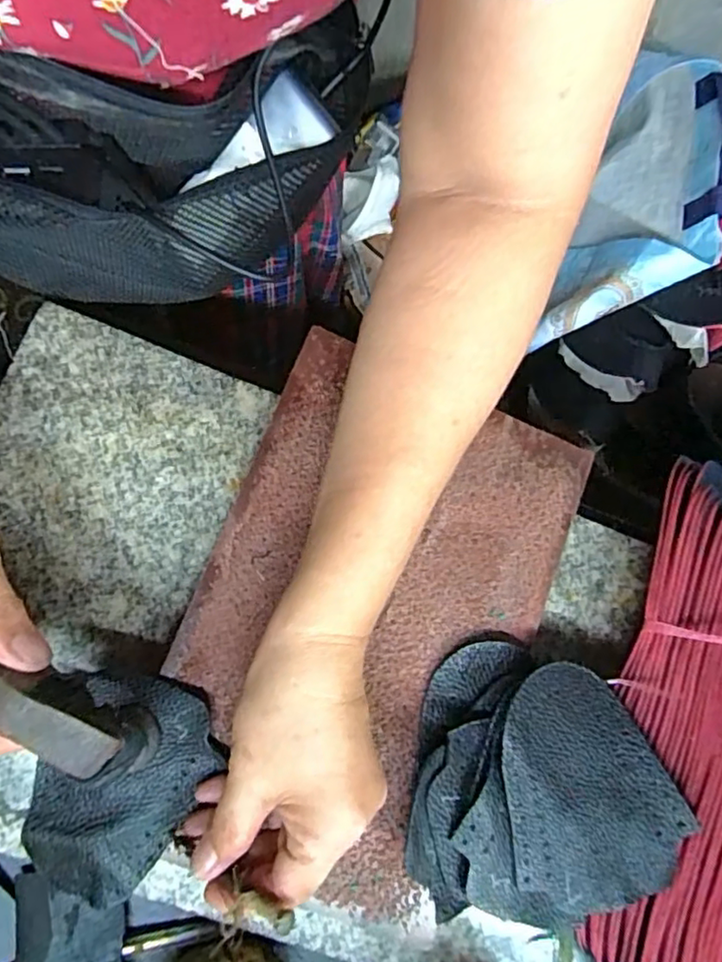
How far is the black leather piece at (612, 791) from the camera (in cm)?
30.2
